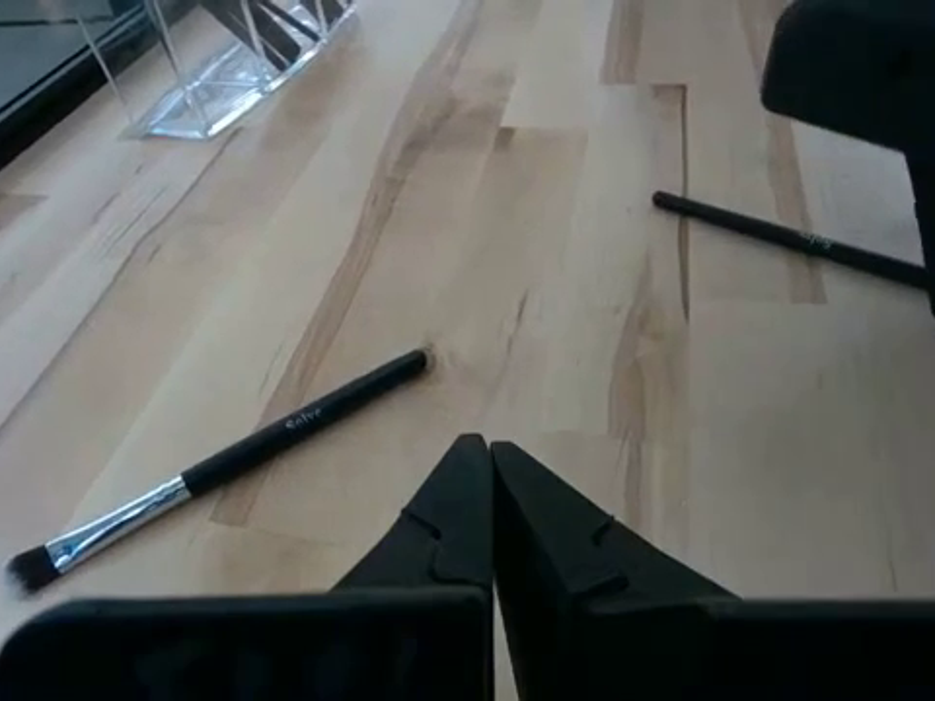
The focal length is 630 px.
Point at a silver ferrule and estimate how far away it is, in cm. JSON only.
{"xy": [88, 538], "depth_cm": 18.0}
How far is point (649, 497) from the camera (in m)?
0.17
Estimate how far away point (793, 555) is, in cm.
15.5
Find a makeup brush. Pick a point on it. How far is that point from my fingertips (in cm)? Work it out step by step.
Where the fingertips would meet: at (496, 466), depth: about 11.0 cm
Makeup brush: at (39, 565), depth: about 17.4 cm
Forward = object depth - fingertip depth = 17.4 - 11.0 = 6.4 cm
Right of the fingertips: about -12.1 cm
Down from the fingertips: about 3.9 cm
Straight-line distance = sqrt(forward^2 + right^2 + down^2) = sqrt(6.4^2 + (-12.1)^2 + 3.9^2) = 14.2 cm
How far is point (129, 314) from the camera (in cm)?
25.0
